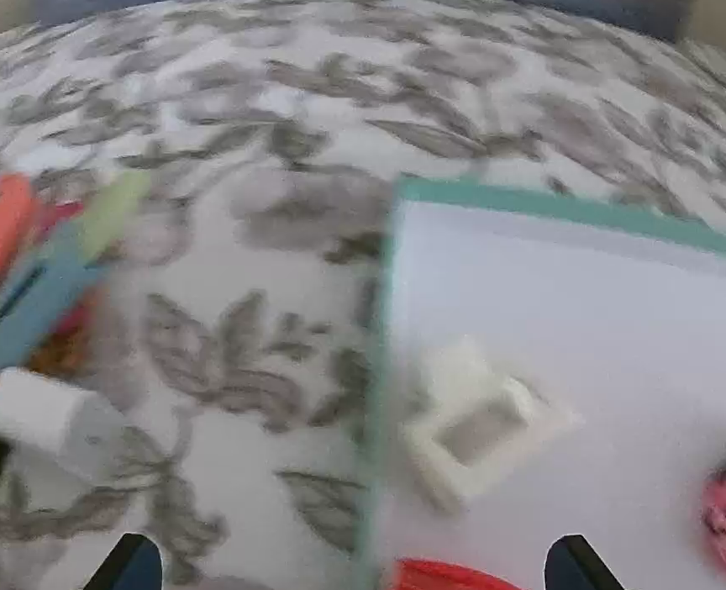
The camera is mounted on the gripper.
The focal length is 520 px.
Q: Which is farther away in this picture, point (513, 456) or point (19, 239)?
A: point (19, 239)
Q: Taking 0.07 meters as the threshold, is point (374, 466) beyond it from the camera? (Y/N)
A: Y
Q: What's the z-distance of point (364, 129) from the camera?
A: 0.273 meters
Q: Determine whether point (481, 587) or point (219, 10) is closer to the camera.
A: point (481, 587)
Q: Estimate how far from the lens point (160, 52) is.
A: 0.332 meters
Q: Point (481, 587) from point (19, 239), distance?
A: 0.274 meters
